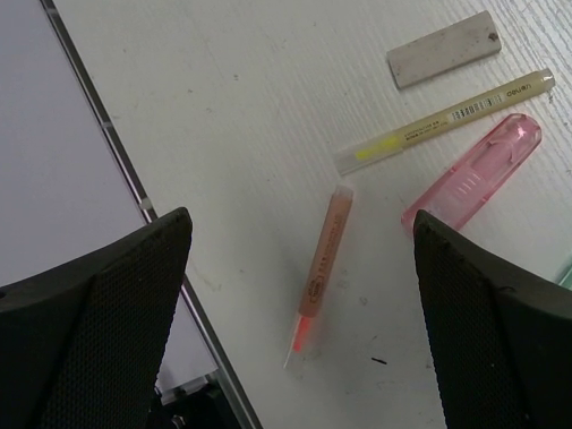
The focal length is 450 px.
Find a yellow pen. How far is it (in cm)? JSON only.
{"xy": [537, 83], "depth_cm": 21.4}
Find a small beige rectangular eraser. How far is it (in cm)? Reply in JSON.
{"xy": [471, 39], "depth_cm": 22.0}
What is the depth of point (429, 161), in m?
0.242
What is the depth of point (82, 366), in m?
0.081
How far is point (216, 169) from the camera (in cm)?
28.7
